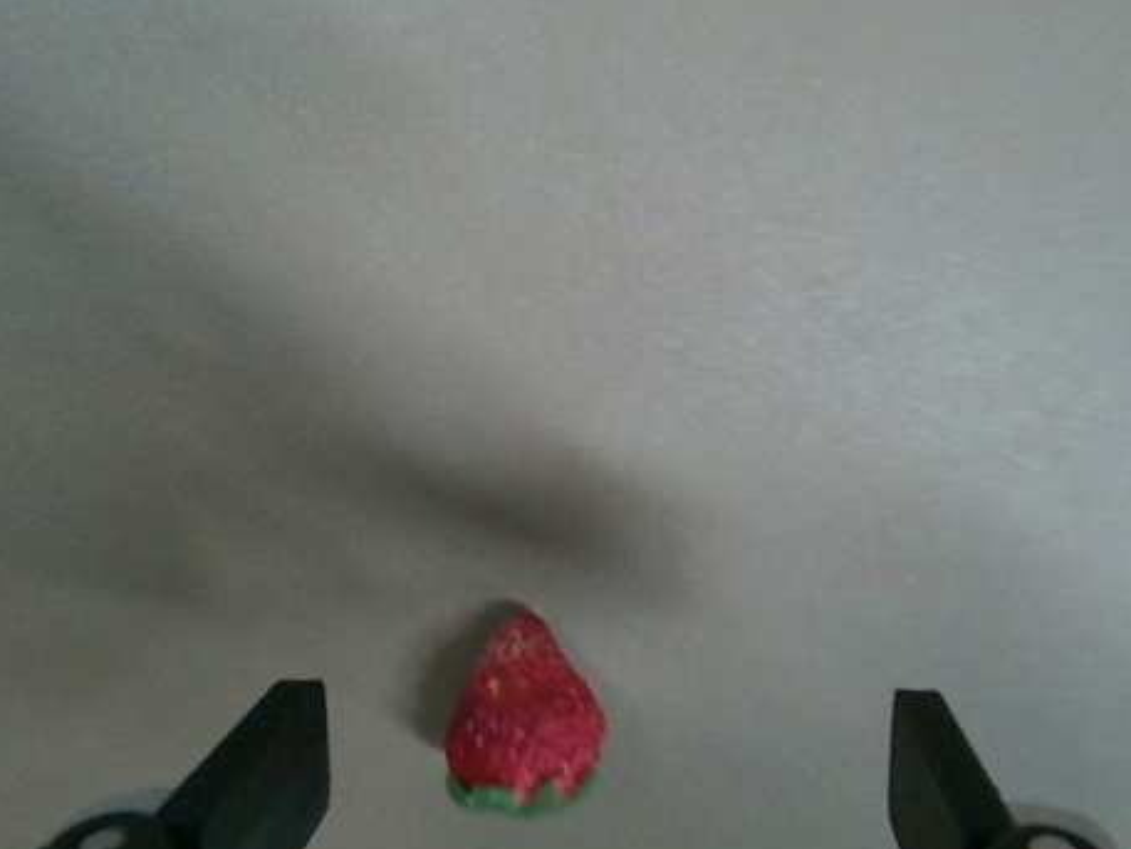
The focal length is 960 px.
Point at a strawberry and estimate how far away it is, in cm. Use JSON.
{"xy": [528, 724], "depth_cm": 16.2}
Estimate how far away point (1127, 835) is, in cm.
23.4
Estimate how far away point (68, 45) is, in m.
0.16
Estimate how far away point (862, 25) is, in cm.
18.6
